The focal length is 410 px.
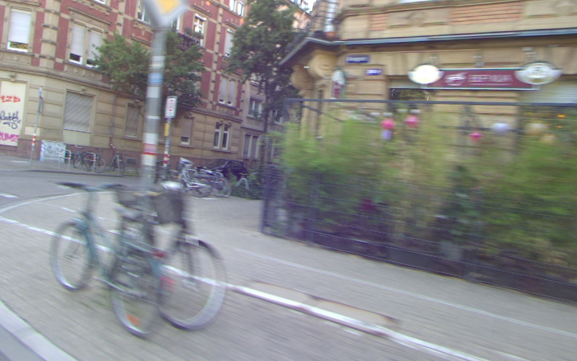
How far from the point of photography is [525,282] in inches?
228

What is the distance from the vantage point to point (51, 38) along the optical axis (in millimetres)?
20169

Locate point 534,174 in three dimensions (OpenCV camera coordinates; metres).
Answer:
(3.33, -0.09, 5.75)

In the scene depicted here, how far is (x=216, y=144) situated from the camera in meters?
32.3

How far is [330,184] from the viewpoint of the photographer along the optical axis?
23.5 ft

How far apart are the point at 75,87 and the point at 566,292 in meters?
22.9

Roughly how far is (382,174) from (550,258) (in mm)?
2696

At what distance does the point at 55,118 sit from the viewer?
68.3 feet

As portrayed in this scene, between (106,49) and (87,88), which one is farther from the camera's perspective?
(87,88)

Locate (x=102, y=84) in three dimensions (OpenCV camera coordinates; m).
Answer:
(-10.73, -5.34, 22.80)

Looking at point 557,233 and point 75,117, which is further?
point 75,117

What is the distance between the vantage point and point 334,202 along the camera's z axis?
7191 mm

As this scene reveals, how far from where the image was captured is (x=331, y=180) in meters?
7.20

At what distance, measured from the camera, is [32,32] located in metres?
19.8

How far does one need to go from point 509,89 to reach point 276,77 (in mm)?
9170

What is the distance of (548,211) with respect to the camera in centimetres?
562

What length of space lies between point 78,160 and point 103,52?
5194mm

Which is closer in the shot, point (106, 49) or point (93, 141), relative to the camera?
point (106, 49)

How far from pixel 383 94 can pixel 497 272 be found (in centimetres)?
527

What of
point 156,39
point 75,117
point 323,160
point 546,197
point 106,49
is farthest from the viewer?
point 75,117

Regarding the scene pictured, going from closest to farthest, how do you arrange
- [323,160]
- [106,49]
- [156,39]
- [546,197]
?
[156,39] < [546,197] < [323,160] < [106,49]

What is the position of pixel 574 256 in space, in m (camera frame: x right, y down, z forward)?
(3.70, 0.94, 5.57)

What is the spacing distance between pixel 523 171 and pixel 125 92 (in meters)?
20.1
